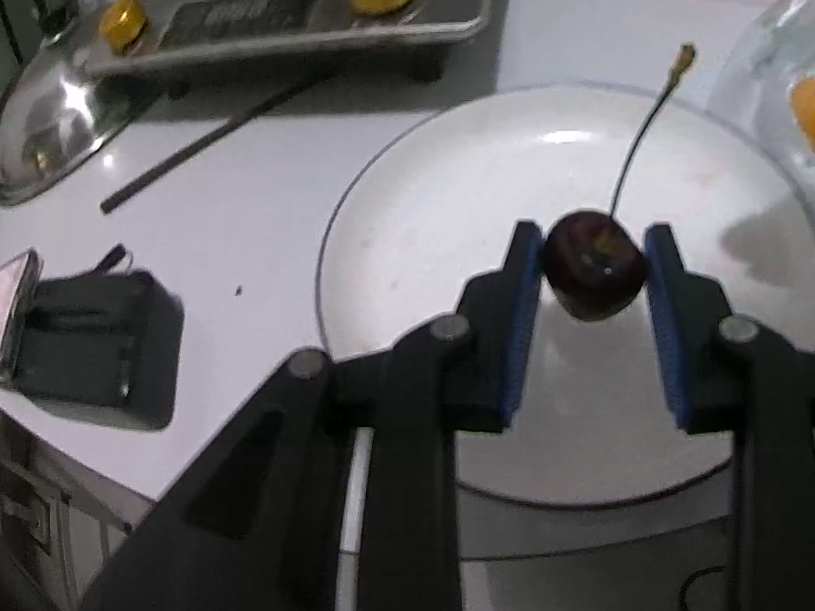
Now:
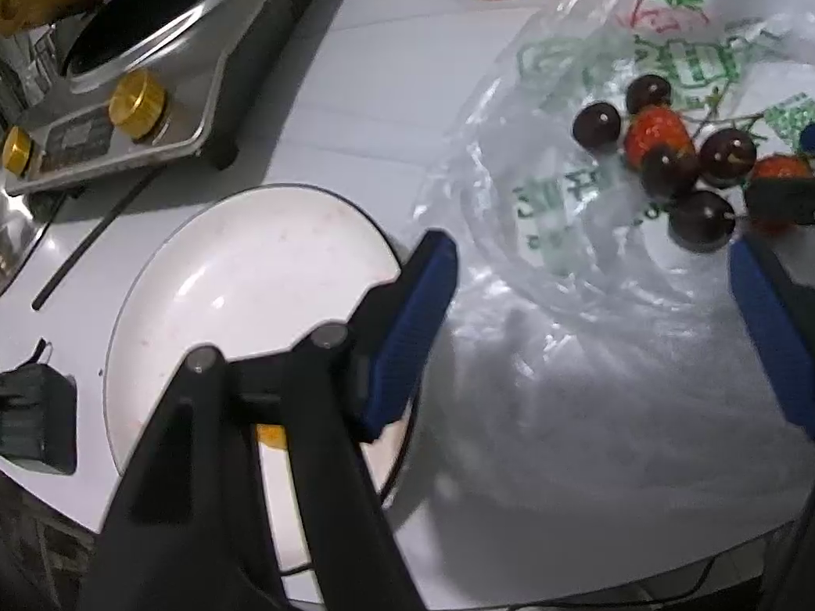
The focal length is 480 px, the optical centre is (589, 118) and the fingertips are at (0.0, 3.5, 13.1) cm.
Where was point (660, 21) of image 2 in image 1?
out of view
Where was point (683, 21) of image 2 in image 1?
out of view
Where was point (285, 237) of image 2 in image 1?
[571, 139]
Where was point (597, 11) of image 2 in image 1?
out of view
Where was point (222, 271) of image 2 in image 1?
[480, 170]
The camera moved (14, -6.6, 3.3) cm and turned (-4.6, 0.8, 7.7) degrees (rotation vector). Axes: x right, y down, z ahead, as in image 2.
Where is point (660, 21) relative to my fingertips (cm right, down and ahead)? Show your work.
Same point in image 1: out of view, so can't triangulate
Estimated depth ≈ 28.1 cm
Right of the camera ≈ 4.3 cm
Down from the camera ≈ -5.8 cm
From the fingertips = (right, down, depth) - fingertips = (4.3, -5.8, 28.1) - (0.0, 3.5, 13.1) = (4.3, -9.3, 15.0) cm
If I closed now, would that point be between the fingertips? no
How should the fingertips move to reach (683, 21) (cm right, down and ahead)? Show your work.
Same point in image 1: out of view, so can't triangulate
Estimated depth ≈ 28.1 cm
Right of the camera ≈ 5.6 cm
Down from the camera ≈ -5.8 cm
From the fingertips = (right, down, depth) - fingertips = (5.6, -5.8, 28.1) - (0.0, 3.5, 13.1) = (5.6, -9.3, 15.0) cm
If I closed now, would that point be between the fingertips? no
